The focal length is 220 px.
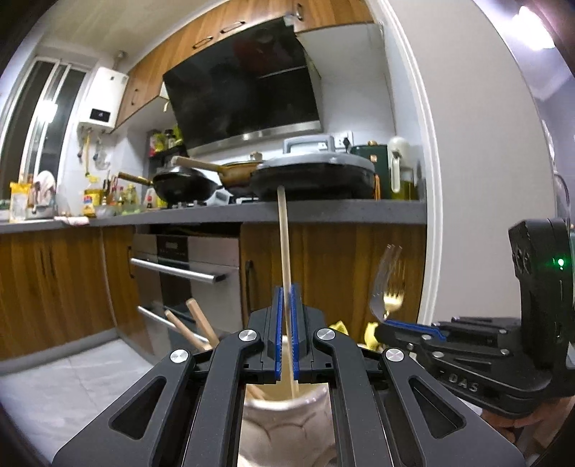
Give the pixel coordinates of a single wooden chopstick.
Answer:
[283, 237]

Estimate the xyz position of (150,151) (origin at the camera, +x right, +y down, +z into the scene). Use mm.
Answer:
(-1013, -639, 1323)

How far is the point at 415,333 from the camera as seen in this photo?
13.4cm

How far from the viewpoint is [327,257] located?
470 millimetres

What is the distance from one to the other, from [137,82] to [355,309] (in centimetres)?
199.8

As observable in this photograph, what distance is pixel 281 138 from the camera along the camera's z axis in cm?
108.7

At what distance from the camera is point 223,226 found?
2.048 ft

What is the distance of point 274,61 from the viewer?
78.9 cm

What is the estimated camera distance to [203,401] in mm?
47

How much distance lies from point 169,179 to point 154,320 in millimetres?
655

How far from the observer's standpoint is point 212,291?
61.2 cm

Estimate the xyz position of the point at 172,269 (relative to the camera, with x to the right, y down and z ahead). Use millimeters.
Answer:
(-357, 100, 618)

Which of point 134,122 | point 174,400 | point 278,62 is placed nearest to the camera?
point 174,400

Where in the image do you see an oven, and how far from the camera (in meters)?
(187, 273), 0.588 meters

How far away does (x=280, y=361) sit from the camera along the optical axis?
0.236ft

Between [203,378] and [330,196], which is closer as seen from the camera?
[203,378]

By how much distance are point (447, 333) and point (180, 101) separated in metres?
1.501

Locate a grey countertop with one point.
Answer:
[323,212]

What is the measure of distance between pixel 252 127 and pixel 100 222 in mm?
1000

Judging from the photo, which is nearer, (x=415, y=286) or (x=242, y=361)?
(x=242, y=361)
